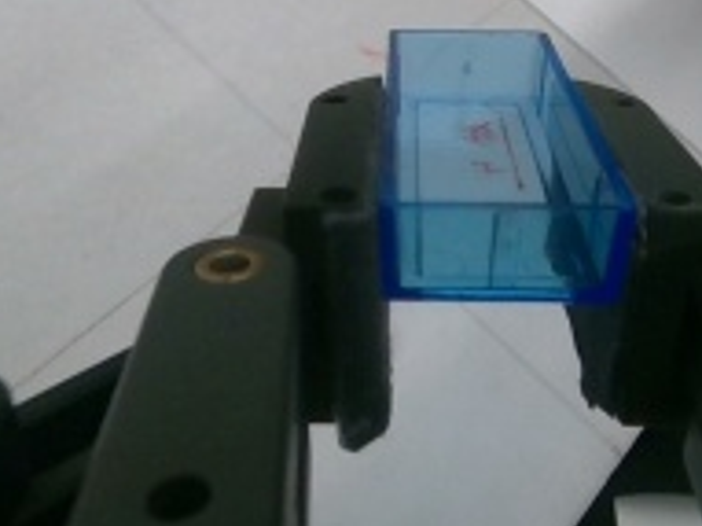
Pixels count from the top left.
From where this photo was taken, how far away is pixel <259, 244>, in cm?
8.3 cm.
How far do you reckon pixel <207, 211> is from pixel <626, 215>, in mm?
129 mm.
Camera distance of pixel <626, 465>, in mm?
206 mm.
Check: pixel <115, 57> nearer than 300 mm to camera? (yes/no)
Yes.
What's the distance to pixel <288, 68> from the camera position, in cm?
21.8 cm.
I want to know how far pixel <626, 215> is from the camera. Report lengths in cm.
8.3 cm.
